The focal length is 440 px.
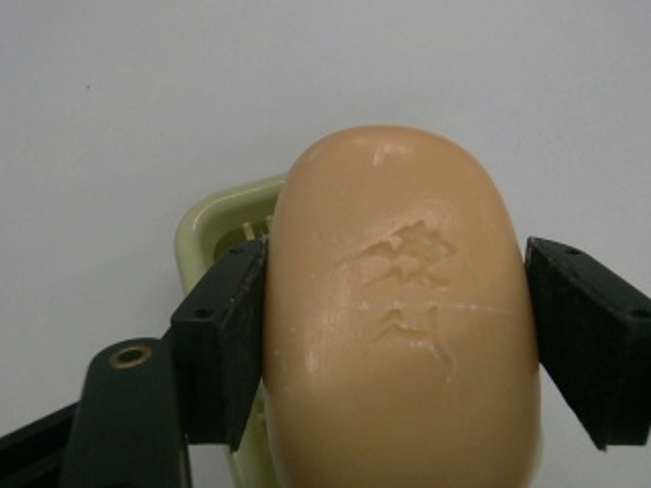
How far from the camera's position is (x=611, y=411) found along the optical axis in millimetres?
67

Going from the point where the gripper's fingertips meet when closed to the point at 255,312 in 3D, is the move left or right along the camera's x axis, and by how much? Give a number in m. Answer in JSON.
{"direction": "left", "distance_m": 0.030}

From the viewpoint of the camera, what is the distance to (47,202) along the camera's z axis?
191mm

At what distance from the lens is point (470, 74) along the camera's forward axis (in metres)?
0.233

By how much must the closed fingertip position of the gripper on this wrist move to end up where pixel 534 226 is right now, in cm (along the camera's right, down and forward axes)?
(7.5, -1.5, 7.5)

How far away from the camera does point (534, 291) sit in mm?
90

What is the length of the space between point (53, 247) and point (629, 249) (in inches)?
9.43

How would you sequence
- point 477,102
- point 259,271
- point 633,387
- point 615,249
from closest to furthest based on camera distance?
point 633,387
point 259,271
point 615,249
point 477,102

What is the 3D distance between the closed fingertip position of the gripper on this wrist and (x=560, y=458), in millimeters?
96

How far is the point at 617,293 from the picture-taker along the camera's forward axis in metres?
0.071

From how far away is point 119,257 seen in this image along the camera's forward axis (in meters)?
0.179

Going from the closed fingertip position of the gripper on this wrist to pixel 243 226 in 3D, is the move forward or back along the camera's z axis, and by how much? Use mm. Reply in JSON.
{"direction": "forward", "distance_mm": 50}

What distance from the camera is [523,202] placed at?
0.636 feet

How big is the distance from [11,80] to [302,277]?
0.732ft

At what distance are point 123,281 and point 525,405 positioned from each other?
150mm

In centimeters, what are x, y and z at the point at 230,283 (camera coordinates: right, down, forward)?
(-1.7, 0.7, 8.0)

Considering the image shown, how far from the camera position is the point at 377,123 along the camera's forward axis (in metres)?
0.215

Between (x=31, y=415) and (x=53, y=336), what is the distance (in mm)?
27

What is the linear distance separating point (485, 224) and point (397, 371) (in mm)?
35

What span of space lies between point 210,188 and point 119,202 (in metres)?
0.038

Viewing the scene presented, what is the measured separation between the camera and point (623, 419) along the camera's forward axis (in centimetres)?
6.7

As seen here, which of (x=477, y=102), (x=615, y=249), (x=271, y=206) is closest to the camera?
(x=271, y=206)

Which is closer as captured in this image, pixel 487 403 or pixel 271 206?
pixel 487 403

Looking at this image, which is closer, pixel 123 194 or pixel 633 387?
pixel 633 387

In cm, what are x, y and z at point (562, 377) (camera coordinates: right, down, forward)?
(4.4, 2.5, 8.0)

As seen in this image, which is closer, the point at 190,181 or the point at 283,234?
the point at 283,234

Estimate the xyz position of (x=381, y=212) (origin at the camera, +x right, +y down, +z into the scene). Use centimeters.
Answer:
(1.1, -0.6, 8.6)
